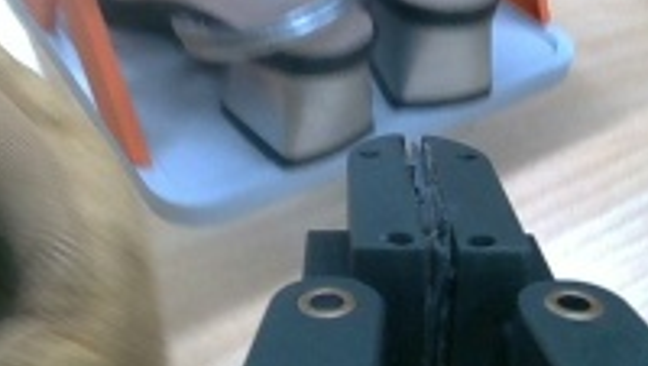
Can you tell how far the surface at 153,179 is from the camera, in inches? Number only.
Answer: 11.1
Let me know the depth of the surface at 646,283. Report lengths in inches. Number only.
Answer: 10.9
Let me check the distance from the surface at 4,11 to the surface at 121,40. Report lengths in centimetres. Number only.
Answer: 7.3
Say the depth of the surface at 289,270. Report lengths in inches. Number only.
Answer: 10.5
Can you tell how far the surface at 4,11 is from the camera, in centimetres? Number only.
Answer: 37.4
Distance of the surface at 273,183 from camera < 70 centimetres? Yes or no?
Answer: Yes
